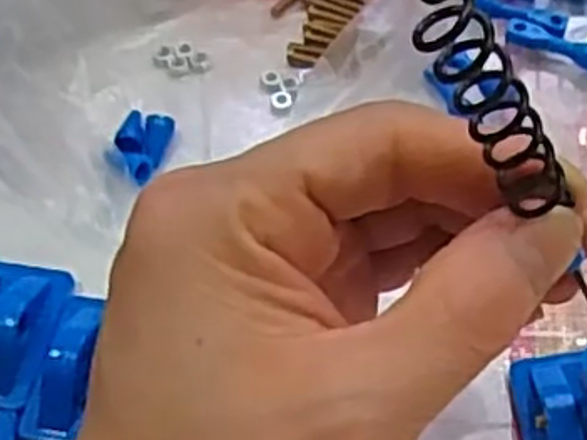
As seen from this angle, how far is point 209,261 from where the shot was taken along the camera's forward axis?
184 millimetres

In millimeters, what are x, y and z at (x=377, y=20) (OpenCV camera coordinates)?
(27, -63, 315)

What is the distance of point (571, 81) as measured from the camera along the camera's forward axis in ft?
1.104

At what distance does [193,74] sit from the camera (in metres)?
0.352

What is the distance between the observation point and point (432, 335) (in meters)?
0.179

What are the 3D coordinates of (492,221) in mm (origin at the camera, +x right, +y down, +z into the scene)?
(38, 0, 190)

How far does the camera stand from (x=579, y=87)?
335 millimetres

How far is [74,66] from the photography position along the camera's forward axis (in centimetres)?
34.9

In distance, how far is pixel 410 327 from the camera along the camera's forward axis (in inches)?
7.08

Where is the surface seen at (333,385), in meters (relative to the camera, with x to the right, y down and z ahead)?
(0.007, 0.029, 0.176)

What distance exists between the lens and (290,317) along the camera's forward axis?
0.612 ft

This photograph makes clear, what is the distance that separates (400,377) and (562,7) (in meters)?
0.225

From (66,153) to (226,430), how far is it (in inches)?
6.75

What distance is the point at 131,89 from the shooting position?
347 mm

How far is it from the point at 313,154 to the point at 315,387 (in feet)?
0.144

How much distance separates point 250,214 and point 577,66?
0.191 m

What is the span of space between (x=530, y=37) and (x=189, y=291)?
7.91 inches
